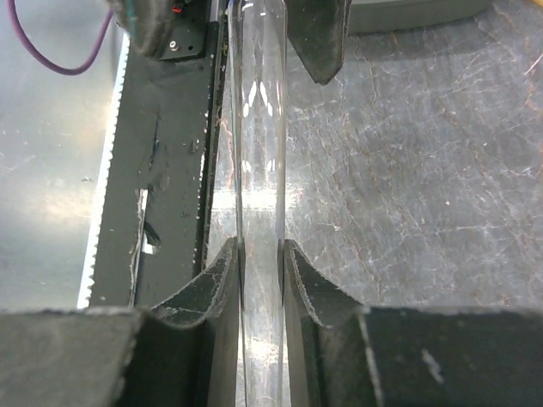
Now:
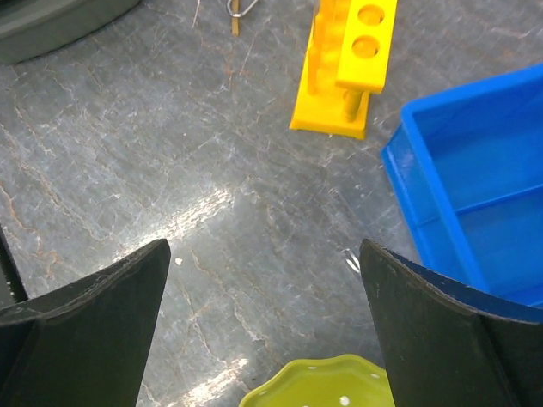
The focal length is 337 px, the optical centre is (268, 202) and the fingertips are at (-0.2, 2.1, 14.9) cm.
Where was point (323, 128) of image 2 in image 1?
out of view
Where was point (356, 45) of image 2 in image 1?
out of view
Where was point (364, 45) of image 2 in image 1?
out of view
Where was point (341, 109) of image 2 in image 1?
out of view
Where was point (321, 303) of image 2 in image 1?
out of view
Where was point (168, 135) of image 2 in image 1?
[427, 193]
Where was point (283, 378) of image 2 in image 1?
out of view
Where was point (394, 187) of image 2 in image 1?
out of view
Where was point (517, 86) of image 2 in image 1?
out of view
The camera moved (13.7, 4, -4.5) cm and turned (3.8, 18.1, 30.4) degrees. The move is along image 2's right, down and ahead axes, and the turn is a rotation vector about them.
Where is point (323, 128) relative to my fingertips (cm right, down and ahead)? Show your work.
Same point in image 1: out of view, so can't triangulate
Depth by eye ≈ 34.9 cm
Right of the camera = (x - centre x) * depth / focal length = (323 - 268) * 34.9 / 337 = 5.7 cm
Down from the camera = (y - centre y) * depth / focal length = (128 - 202) * 34.9 / 337 = -7.7 cm
From the fingertips = (right, down, depth) - fingertips = (5.7, -7.7, 34.9) - (-0.2, 2.1, 14.9) = (5.9, -9.8, 20.0) cm
Is that point where the fingertips would close? no
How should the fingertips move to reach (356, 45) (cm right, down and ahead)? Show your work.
Same point in image 1: out of view, so can't triangulate
Depth by eye ≈ 27.9 cm
Right of the camera ≈ 7.4 cm
Down from the camera ≈ -13.1 cm
From the fingertips = (right, down, depth) - fingertips = (7.4, -13.1, 27.9) - (-0.2, 2.1, 14.9) = (7.6, -15.2, 13.0) cm
Is that point where the fingertips would close? no
